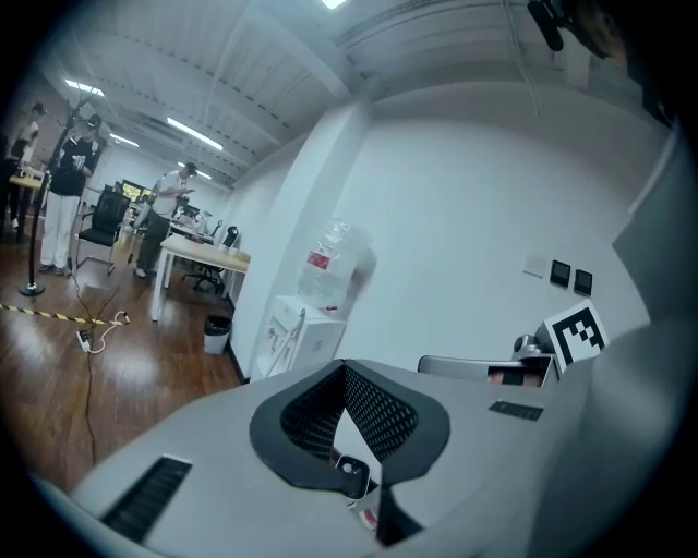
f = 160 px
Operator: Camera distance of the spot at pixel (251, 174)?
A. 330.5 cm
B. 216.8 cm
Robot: A
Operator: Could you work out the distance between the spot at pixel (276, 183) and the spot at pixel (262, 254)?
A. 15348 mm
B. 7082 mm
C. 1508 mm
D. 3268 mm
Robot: C
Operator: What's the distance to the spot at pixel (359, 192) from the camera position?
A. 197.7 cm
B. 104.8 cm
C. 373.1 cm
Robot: B
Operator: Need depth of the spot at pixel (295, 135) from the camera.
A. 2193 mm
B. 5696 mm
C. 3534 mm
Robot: A
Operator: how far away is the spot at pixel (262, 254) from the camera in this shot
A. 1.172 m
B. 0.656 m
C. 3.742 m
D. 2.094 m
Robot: A
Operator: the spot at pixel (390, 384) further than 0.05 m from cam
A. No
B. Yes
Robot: B
